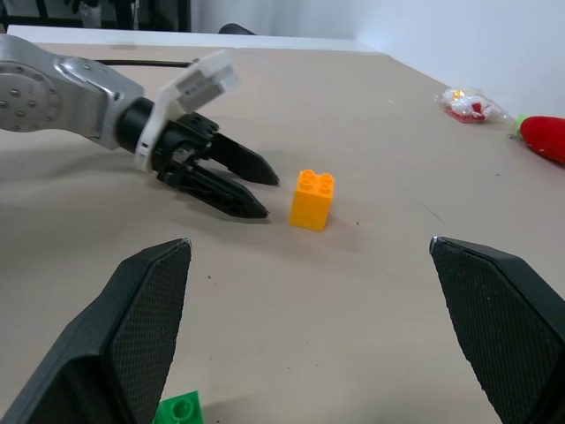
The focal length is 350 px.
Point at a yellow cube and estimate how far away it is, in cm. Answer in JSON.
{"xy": [312, 199], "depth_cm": 27.8}
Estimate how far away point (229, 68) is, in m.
0.268
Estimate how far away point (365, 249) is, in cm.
27.8
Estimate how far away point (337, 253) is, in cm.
27.2
